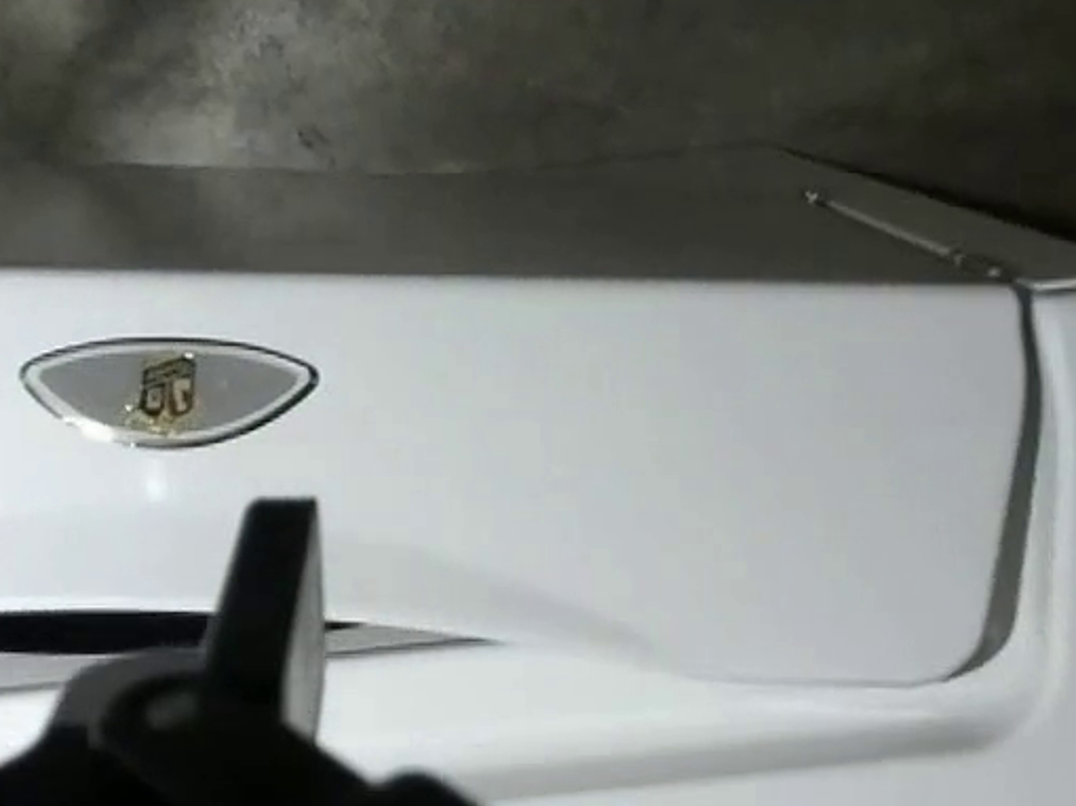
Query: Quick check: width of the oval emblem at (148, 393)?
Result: 3 cm
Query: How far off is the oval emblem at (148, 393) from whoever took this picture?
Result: 50 cm
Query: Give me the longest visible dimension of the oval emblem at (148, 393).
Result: 9 cm
